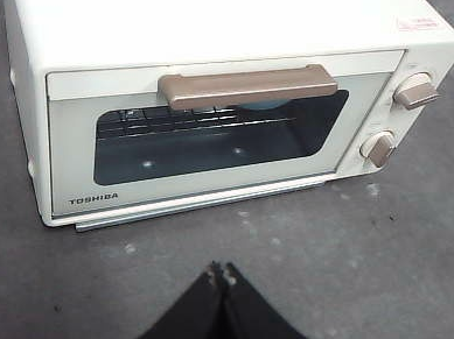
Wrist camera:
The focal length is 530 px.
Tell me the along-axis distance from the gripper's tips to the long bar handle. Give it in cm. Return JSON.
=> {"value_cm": 27.4}
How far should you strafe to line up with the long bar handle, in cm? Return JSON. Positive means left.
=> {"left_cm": -1.9}
